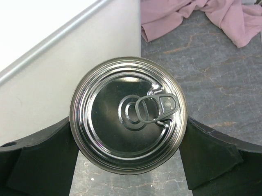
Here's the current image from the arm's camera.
Q: If I'm looking through this camera, how far away is the tall can @ <106, 131>? Tell me briefly.
A: Somewhere near 11.6 centimeters.
Q: If you measured from the camera, would the surface at <35, 168> or the surface at <67, 16> be closer? Answer in a sentence.
A: The closer one is the surface at <35, 168>.
Q: What is the distance between the camera and the surface at <228, 16>? Answer in a sentence.
A: That's 46.8 centimeters.
